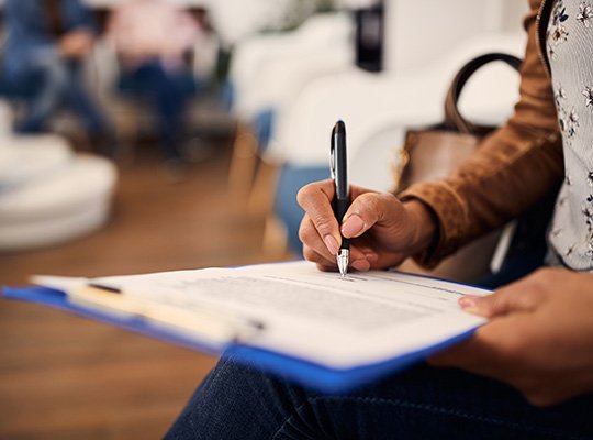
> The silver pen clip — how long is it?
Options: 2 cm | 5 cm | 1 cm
5 cm
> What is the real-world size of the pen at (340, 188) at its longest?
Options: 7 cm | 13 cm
13 cm
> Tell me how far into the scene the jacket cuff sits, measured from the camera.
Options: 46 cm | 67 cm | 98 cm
98 cm
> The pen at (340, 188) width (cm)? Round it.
1 cm
